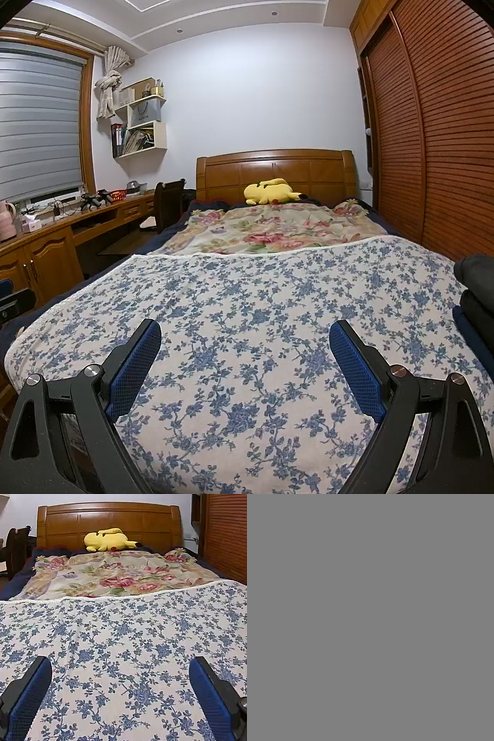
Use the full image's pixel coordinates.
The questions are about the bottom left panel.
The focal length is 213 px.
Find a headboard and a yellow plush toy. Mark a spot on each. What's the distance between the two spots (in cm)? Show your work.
Headboard: at (108, 523), depth ≈ 190.0 cm
Yellow plush toy: at (108, 540), depth ≈ 177.1 cm
Gap in the image plane ≈ 21.6 cm
Depth gap = 190.0 - 177.1 = 12.9 cm
Total distance = √(gap in the image plane² + depth gap²) = √(21.6² + 12.9²) = 25.2 cm
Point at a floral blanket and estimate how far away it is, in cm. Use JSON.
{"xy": [118, 574], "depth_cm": 132.5}
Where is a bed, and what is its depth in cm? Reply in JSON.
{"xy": [125, 643], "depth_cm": 62.8}
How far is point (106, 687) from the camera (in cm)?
45.2
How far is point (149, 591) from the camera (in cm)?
102.1
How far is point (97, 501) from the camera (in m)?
1.899
